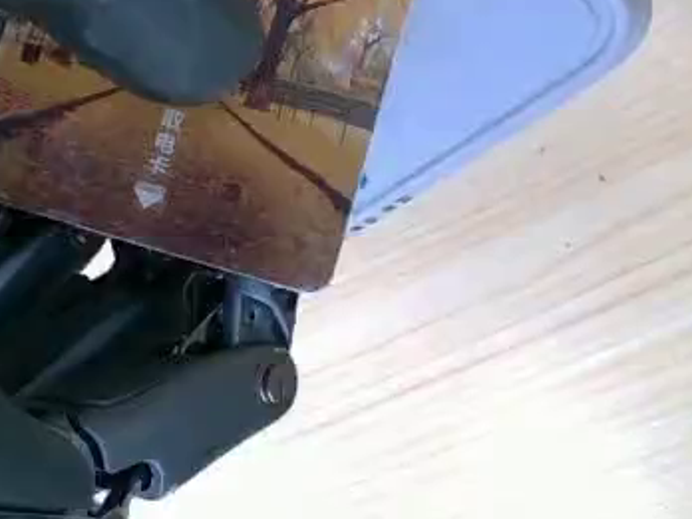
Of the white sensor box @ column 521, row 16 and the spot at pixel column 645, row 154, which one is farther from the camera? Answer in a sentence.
Depth comparison of the spot at pixel column 645, row 154 and the white sensor box @ column 521, row 16: the farther is the spot at pixel column 645, row 154.

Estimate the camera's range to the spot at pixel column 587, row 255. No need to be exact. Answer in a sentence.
The z-distance from the camera to the spot at pixel column 587, row 255 is 0.21 metres.

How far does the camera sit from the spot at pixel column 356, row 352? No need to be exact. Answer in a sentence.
The spot at pixel column 356, row 352 is at a depth of 0.23 metres.

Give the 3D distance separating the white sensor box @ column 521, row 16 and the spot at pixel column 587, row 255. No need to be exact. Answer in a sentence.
As the crow flies, the white sensor box @ column 521, row 16 to the spot at pixel column 587, row 255 is 0.09 metres.

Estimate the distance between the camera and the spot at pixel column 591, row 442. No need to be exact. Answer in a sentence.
The photo places the spot at pixel column 591, row 442 at a depth of 0.27 metres.

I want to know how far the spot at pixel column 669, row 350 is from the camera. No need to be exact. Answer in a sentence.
The camera sees the spot at pixel column 669, row 350 at a depth of 0.24 metres.

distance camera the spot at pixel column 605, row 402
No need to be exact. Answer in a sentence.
Relative to the camera, the spot at pixel column 605, row 402 sits at a depth of 0.25 metres.

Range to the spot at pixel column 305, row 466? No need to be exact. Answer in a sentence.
From the viewpoint of this photo, the spot at pixel column 305, row 466 is 0.27 metres away.

